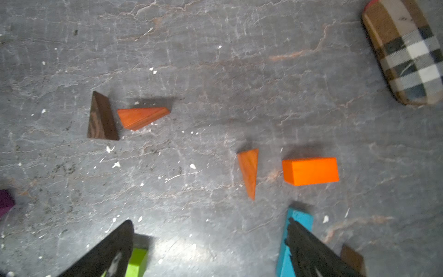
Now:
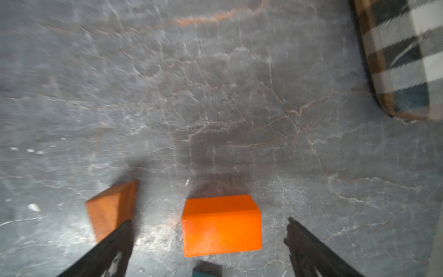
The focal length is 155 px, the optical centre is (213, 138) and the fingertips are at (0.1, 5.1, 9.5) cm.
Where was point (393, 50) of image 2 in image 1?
[400, 67]
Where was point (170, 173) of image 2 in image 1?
[271, 144]
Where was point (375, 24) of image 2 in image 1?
[387, 54]
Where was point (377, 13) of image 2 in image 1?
[387, 48]
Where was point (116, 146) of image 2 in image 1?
[239, 129]
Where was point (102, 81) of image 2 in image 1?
[231, 92]
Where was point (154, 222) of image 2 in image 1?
[262, 174]
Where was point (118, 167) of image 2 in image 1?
[240, 141]
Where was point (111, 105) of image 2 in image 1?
[236, 105]
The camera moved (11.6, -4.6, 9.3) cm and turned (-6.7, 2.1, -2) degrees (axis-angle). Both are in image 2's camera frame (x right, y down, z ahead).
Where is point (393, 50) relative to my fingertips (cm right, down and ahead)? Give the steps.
Same point in image 1: (400, 67)
Lens distortion: small
Corrected for the turn = (400, 67) rotated by (6.7, -2.1, 2) degrees = (400, 54)
Shift in x = 400 - 393 = 7 px, too small to triangulate
Estimated depth ≈ 12.1 cm
Right of the camera ≈ 14.1 cm
Down from the camera ≈ -6.4 cm
From the fingertips = (right, down, depth) - fingertips = (14.1, -6.4, 12.1) - (0.1, 5.1, 9.5) = (14.0, -11.5, 2.6) cm
Between the fingers? no
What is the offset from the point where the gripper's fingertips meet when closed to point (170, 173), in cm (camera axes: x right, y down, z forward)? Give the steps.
Same point in image 1: (271, 144)
Lens distortion: small
Corrected for the turn = (271, 144) rotated by (6.7, -2.1, 2) degrees = (265, 128)
Shift in x = 265 - 170 = 95 px
Pixels from centre = 265 - 213 = 52 px
Depth = (focal length × move right - pixels from centre × move ahead) / shift = (155 × 11.6 - 52 × 9.3) / 95 = (1798 - 483.6) / 95 = 1314.4 / 95 = 13.8 cm
Right of the camera ≈ -3.8 cm
Down from the camera ≈ 2.9 cm
From the fingertips = (right, down, depth) - fingertips = (-3.8, 2.9, 13.8) - (0.1, 5.1, 9.5) = (-3.9, -2.2, 4.3) cm
Between the fingers? no
